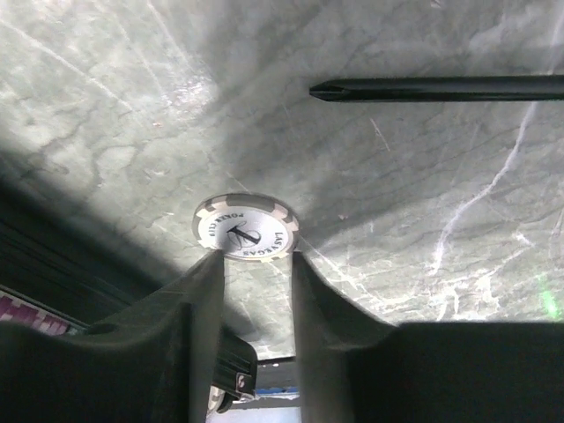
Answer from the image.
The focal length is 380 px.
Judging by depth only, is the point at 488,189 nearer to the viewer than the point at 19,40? no
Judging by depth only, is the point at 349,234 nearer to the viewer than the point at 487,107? no
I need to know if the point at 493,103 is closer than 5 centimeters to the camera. no
